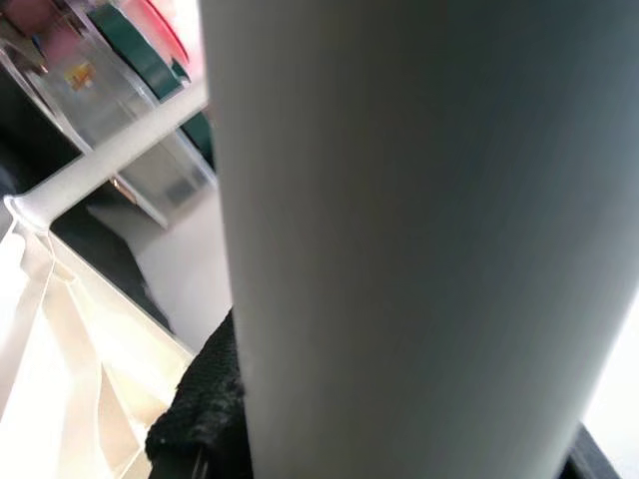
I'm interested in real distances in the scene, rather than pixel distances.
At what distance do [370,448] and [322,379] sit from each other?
0.045 feet

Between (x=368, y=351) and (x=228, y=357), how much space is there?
0.030 m

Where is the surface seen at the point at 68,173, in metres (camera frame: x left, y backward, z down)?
(0.276, -0.437, -0.072)

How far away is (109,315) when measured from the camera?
480 millimetres

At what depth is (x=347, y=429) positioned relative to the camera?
0.060m

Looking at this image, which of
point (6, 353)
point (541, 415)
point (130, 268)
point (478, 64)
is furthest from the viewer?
point (130, 268)

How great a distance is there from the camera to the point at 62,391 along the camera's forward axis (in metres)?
0.312

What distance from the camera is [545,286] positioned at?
0.167 ft

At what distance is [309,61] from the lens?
0.045 metres

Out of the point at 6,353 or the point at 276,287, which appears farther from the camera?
the point at 6,353

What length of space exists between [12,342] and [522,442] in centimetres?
35.9

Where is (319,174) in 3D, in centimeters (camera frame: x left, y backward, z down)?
(0.1, -4.9, -0.8)

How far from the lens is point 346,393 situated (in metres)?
0.058

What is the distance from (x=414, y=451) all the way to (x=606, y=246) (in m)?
0.039

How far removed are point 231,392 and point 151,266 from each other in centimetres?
79.2

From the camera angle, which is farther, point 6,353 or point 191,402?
point 6,353

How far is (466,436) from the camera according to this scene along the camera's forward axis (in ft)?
0.198

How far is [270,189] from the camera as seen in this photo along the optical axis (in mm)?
52

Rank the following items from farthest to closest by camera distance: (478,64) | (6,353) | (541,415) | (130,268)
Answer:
1. (130,268)
2. (6,353)
3. (541,415)
4. (478,64)

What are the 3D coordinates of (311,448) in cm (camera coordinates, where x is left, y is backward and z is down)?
(0.2, -6.3, 3.3)

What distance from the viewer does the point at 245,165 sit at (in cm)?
5.3

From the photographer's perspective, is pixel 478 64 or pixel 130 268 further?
pixel 130 268

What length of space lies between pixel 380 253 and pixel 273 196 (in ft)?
0.051
